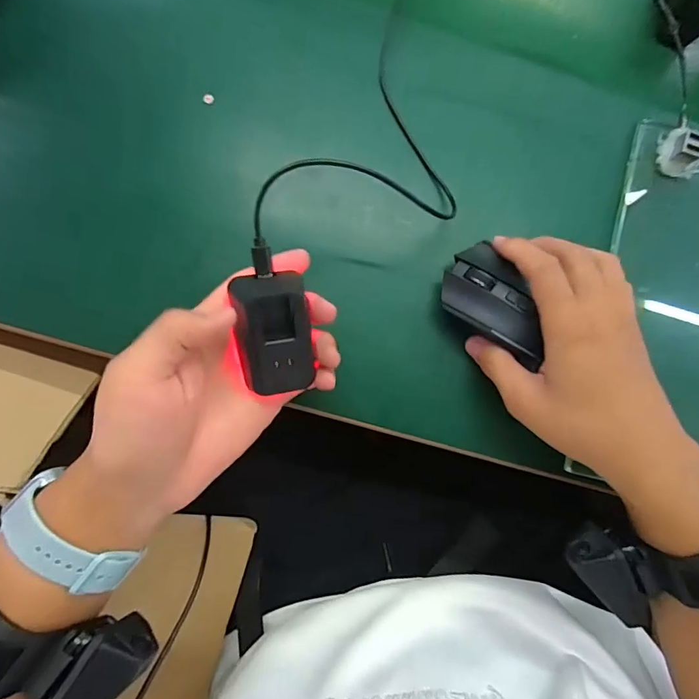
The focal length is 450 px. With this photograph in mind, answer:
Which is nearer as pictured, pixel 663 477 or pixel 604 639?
pixel 663 477

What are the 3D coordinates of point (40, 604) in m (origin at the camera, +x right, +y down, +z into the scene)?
(-0.152, 0.127, 0.230)

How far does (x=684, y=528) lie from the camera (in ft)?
0.791

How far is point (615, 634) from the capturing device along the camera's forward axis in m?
0.343

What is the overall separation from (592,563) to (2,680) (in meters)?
0.320

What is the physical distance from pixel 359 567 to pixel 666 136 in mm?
442

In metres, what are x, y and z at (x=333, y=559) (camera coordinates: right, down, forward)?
(-0.014, 0.196, 0.418)

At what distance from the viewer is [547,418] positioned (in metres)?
0.269

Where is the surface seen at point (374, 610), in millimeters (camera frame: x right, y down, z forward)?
(20, 202, 344)

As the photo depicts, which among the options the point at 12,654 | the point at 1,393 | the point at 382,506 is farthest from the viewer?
the point at 382,506

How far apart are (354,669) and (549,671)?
136 mm

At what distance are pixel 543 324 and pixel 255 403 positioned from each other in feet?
0.598

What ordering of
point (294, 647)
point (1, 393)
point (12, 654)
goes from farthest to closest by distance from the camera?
point (1, 393) → point (294, 647) → point (12, 654)

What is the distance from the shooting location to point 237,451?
0.276 m

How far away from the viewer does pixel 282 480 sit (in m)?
0.425

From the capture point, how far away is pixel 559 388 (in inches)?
10.45

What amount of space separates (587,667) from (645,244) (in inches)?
22.10

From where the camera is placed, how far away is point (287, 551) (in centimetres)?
41.3

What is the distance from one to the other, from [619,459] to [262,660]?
275mm

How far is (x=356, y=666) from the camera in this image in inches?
12.14

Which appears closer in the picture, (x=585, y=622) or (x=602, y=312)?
(x=602, y=312)

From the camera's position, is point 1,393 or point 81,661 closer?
point 81,661

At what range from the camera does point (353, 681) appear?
11.80 inches
